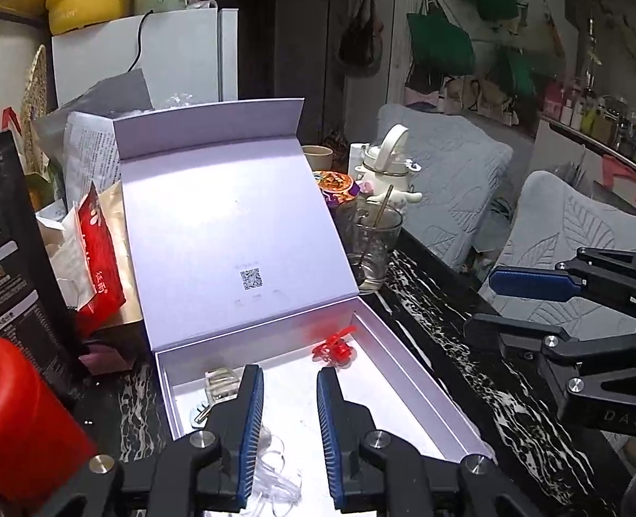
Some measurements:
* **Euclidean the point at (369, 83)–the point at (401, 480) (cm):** 228.8
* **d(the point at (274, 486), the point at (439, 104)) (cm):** 199.3
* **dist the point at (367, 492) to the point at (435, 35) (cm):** 202.6
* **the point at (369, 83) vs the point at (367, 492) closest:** point at (367, 492)
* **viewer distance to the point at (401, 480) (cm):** 6.1
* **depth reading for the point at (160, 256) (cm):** 29.8
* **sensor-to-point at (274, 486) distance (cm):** 22.4
